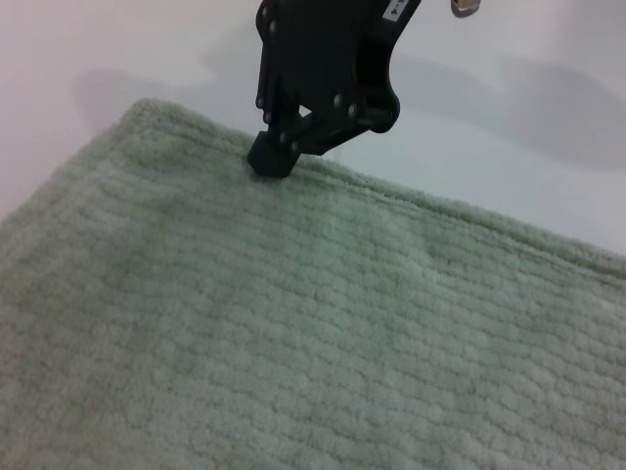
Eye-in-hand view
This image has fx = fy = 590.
What is the distance between the camera and the towel at (x=292, y=324) in centimetres? Format: JSON
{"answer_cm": 24.9}
What is the distance between the camera and point (x=496, y=260) in centimetres? Format: JSON
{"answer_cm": 29.0}
What is the distance between the camera and point (x=406, y=163) in centimetres? Format: JSON
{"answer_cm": 34.4}
What is the distance between the camera and point (x=385, y=364) in centimetres? Format: JSON
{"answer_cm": 24.3}
What is the distance between the camera and point (x=216, y=121) in centimetres? Format: JSON
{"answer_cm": 34.5}
What is the distance between the camera and point (x=307, y=237) in centimetres? Format: JSON
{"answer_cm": 28.5}
